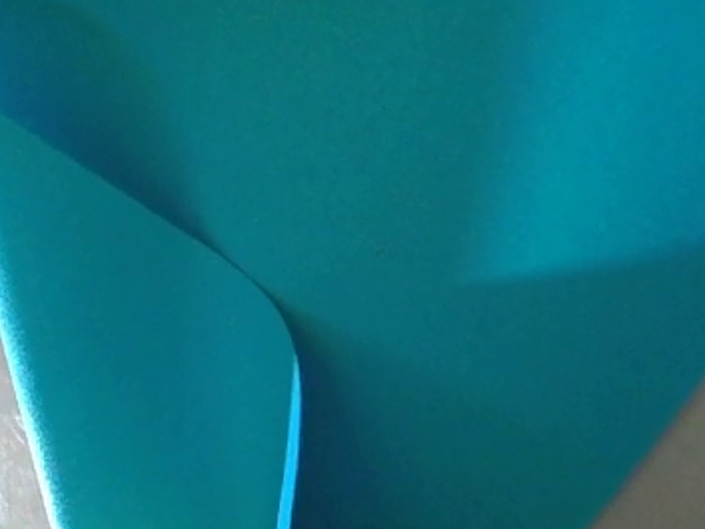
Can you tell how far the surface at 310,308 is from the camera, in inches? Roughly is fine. 3 in.
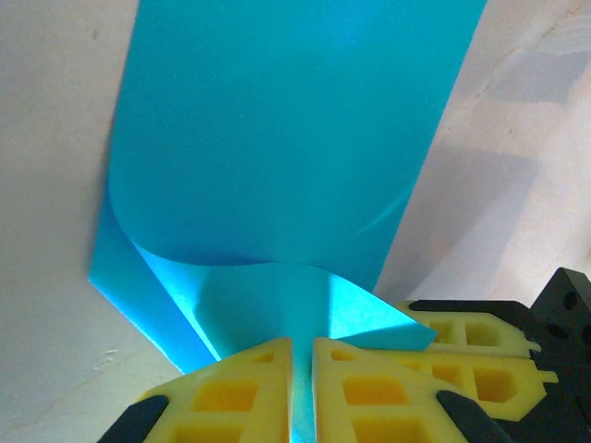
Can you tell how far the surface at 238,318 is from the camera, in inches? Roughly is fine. 3 in.
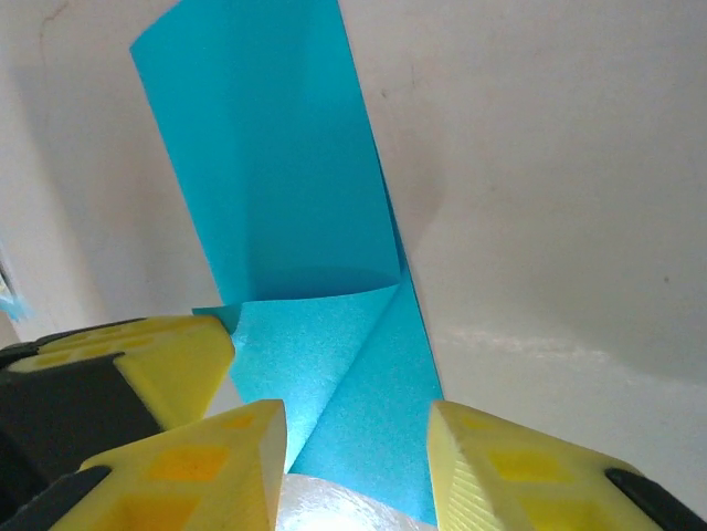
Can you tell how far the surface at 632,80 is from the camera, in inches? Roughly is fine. 3 in.
